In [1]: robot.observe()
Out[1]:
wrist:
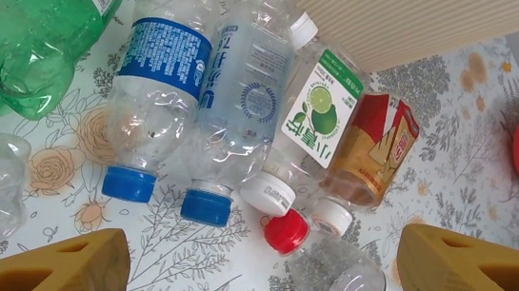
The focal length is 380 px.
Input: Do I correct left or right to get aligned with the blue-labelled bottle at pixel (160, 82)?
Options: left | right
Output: left
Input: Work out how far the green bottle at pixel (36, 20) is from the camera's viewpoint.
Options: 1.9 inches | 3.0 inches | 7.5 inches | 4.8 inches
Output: 7.5 inches
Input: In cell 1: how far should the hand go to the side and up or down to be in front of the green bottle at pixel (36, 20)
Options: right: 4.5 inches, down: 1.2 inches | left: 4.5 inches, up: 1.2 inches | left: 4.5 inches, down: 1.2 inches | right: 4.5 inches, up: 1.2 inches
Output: left: 4.5 inches, up: 1.2 inches
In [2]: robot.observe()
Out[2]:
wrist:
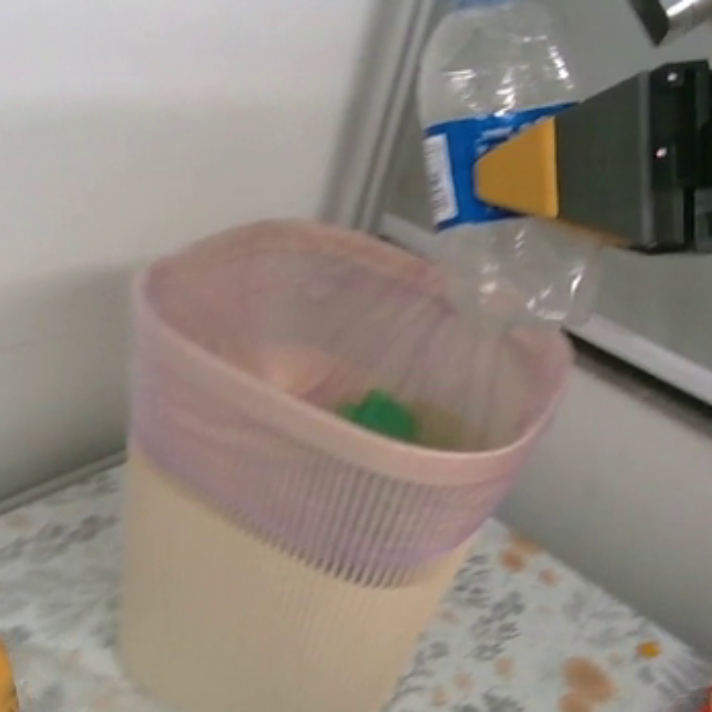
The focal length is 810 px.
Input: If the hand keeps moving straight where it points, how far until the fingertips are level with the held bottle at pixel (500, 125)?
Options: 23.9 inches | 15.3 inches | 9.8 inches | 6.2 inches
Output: 9.8 inches
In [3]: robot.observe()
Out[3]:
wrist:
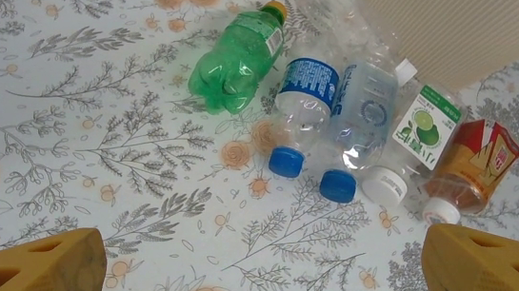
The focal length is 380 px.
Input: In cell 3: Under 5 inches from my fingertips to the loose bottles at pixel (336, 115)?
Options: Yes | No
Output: No
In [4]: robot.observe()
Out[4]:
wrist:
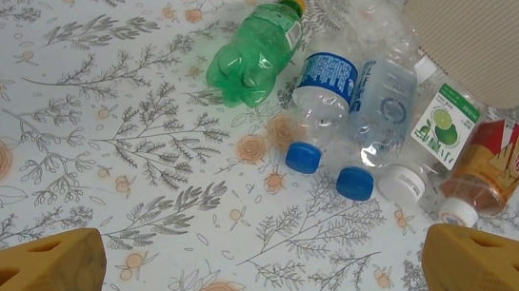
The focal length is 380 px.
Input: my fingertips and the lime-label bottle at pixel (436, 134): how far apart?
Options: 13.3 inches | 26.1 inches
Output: 13.3 inches
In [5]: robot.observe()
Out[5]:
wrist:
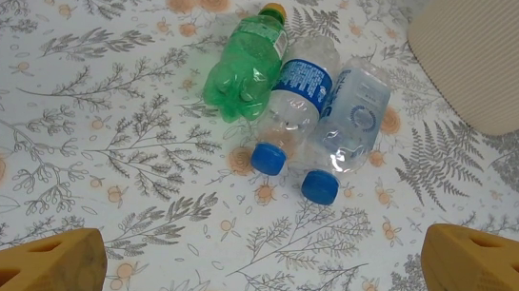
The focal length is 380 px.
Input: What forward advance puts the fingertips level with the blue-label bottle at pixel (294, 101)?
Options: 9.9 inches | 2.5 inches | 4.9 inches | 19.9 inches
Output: 9.9 inches
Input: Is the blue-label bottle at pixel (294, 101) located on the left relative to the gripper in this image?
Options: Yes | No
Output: No
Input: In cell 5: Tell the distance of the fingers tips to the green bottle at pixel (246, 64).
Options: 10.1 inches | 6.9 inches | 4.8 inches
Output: 10.1 inches
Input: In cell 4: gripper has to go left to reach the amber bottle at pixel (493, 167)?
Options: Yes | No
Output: No
